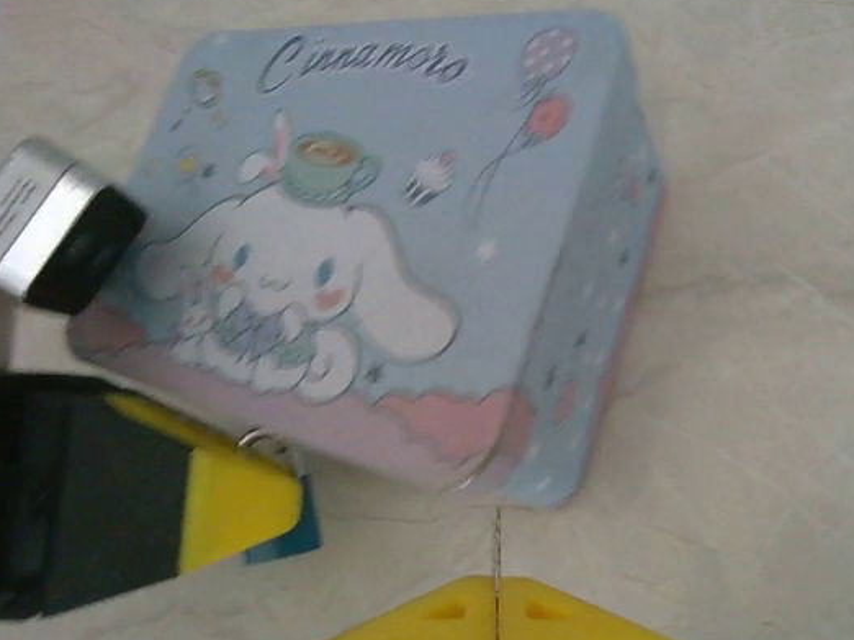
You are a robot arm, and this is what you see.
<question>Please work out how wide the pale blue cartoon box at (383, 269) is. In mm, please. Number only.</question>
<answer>178</answer>
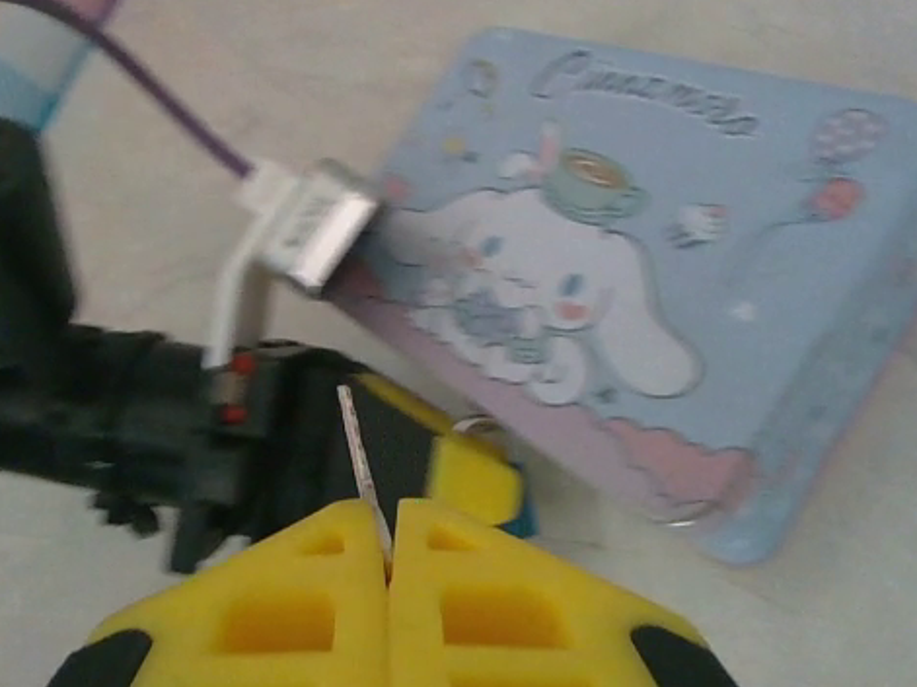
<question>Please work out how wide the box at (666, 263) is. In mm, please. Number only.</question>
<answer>127</answer>
